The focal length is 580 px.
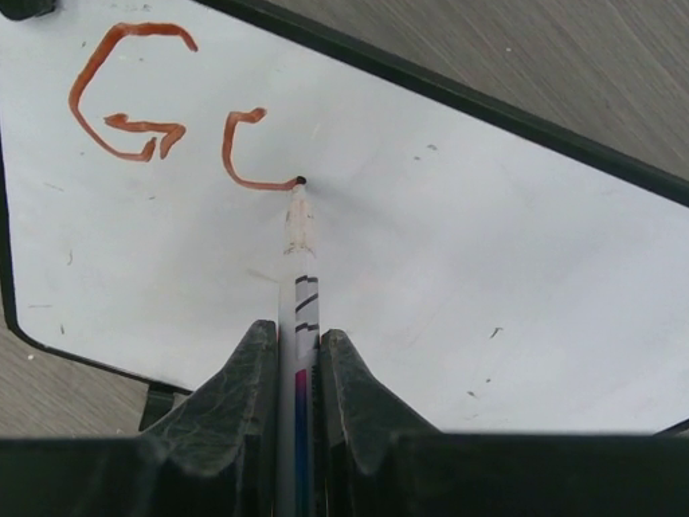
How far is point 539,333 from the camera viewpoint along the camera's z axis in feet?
0.728

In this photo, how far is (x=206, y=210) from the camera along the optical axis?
0.193 metres

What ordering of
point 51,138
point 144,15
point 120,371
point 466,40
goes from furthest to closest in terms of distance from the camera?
point 466,40 > point 120,371 > point 51,138 > point 144,15

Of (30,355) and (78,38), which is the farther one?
(30,355)

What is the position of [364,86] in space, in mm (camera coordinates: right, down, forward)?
(5, -45, 152)

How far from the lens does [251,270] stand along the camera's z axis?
0.214 metres

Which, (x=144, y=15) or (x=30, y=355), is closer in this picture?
(x=144, y=15)

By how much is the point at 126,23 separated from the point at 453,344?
163 millimetres

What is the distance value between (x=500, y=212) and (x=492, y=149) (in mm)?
24

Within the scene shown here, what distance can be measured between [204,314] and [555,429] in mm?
170

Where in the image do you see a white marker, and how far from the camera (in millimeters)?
[300, 262], 146 millimeters

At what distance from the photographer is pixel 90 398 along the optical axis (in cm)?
30.5

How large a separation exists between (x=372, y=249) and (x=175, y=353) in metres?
0.121

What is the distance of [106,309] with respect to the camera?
245 millimetres

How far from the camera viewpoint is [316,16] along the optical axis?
0.318 m

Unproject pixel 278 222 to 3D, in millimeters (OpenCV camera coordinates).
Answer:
(-22, -12, 194)

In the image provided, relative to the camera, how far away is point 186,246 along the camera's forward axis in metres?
0.208

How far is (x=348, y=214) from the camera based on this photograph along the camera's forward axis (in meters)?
0.187
